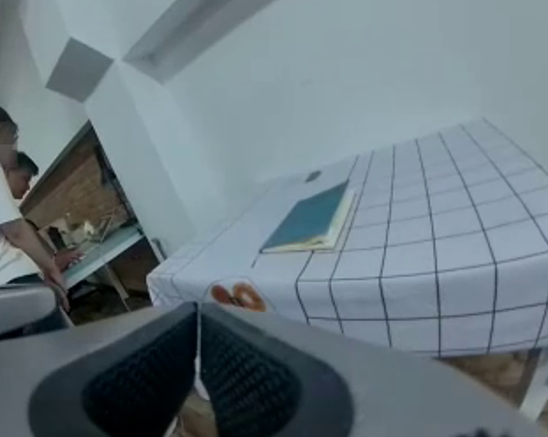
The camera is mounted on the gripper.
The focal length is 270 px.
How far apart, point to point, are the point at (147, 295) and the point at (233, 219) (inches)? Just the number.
67.2
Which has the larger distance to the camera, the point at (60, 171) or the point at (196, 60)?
point at (60, 171)
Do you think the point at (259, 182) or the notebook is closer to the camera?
notebook
